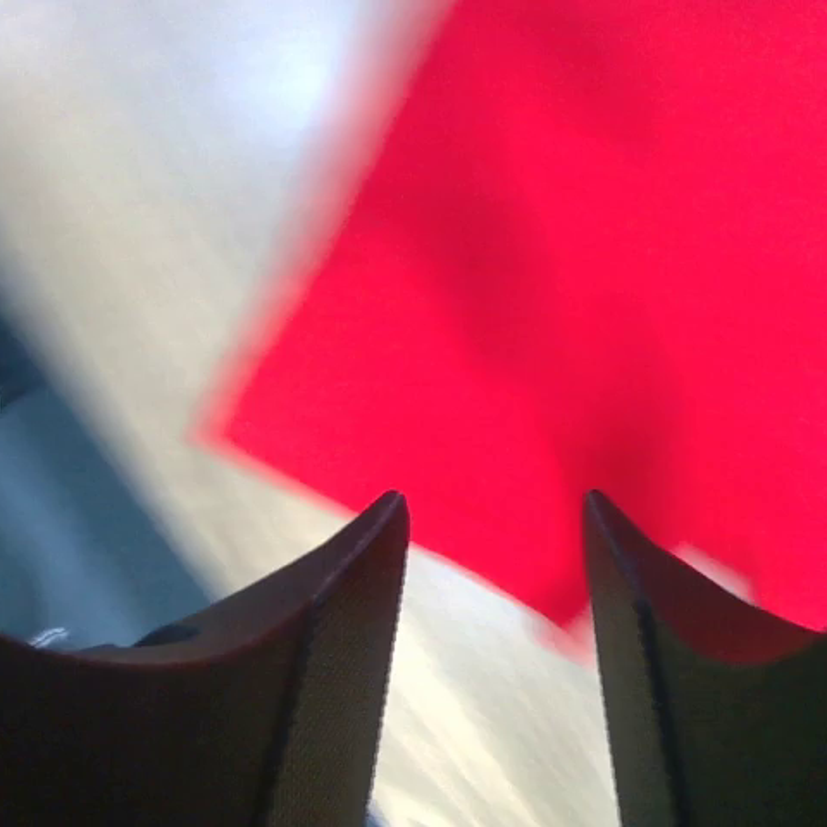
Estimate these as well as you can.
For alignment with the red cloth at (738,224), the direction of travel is right.
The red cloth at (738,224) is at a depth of 19 cm.
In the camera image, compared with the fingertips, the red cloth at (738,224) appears higher.
